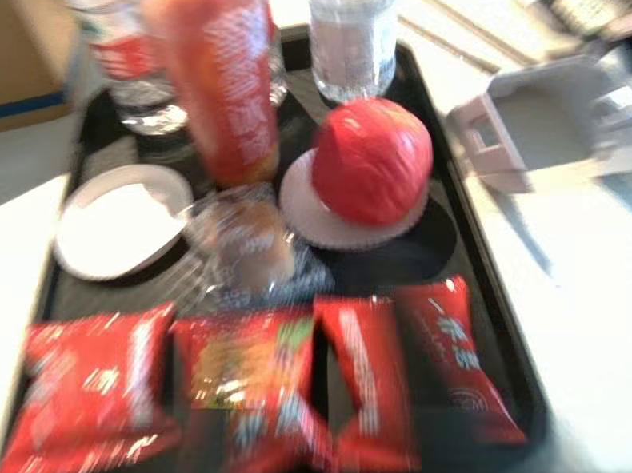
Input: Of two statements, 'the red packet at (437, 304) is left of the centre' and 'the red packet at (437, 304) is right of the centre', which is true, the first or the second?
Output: the second
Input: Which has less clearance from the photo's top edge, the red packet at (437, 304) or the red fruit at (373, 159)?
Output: the red fruit
